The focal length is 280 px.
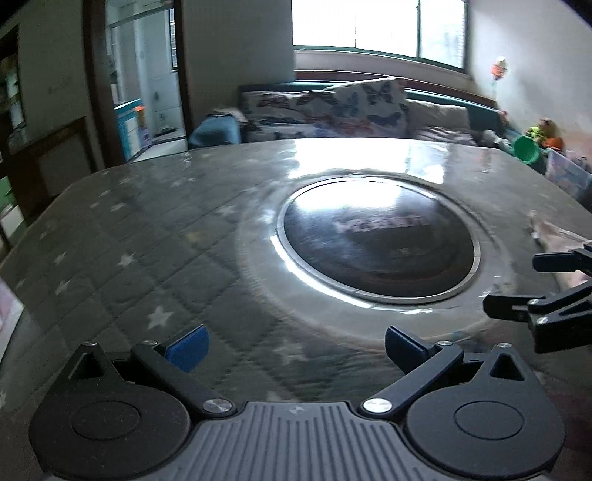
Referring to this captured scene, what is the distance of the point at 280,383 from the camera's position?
6.12 inches

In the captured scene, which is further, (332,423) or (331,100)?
(331,100)

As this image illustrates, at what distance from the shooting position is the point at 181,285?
22.0 cm

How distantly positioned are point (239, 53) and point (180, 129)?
2.29 meters

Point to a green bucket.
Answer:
[527, 148]

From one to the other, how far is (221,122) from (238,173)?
1.05 meters

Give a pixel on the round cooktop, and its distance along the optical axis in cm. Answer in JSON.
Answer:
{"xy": [377, 241], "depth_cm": 26.6}

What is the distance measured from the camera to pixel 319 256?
0.25 meters

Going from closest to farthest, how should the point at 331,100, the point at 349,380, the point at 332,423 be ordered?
the point at 332,423
the point at 349,380
the point at 331,100

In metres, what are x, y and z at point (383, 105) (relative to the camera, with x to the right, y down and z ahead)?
(0.578, -1.041, 1.566)

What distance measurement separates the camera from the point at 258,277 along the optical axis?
228 millimetres

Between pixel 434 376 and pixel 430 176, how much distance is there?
410mm

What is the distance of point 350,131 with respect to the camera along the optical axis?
62.81 inches

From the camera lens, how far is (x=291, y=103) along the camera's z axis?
1.52m

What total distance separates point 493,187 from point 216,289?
47.0 cm

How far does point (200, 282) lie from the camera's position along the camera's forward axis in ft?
0.73

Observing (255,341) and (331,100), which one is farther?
(331,100)

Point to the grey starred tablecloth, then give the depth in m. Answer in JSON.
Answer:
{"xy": [130, 259], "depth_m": 0.246}

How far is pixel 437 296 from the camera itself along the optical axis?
0.21m

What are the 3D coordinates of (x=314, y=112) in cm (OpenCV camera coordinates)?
(11.0, -93.2, 155.3)
